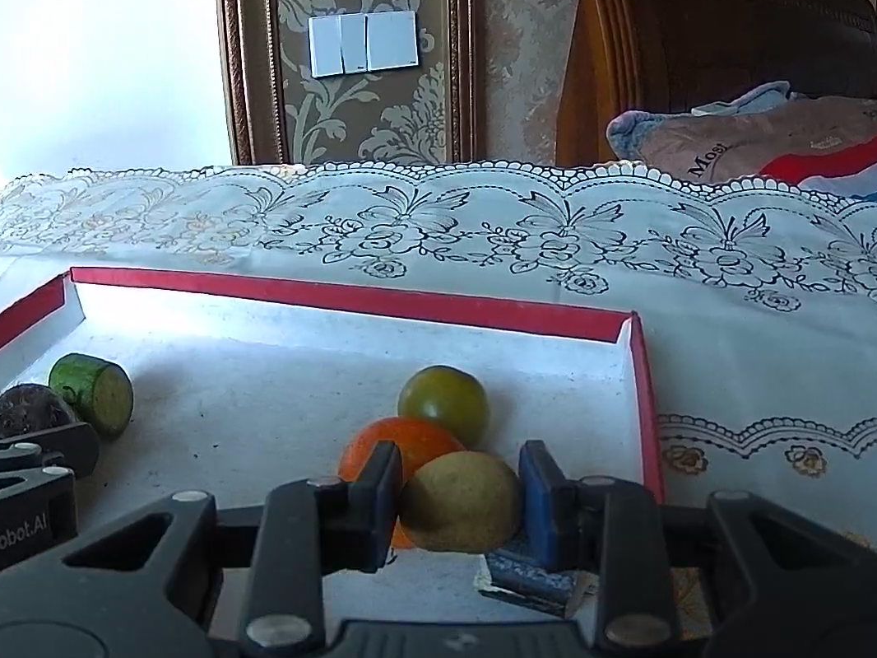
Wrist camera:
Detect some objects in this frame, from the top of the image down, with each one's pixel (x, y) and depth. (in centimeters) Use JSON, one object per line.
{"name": "white light switch", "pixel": [353, 31], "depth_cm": 82.1}
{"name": "white light switch", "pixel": [324, 32], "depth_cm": 79.8}
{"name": "white light switch", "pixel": [392, 35], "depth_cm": 85.5}
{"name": "green cucumber piece", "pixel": [99, 391], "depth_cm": 22.2}
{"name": "green round fruit", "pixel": [450, 398], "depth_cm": 21.4}
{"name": "orange fruit", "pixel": [419, 441], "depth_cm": 18.5}

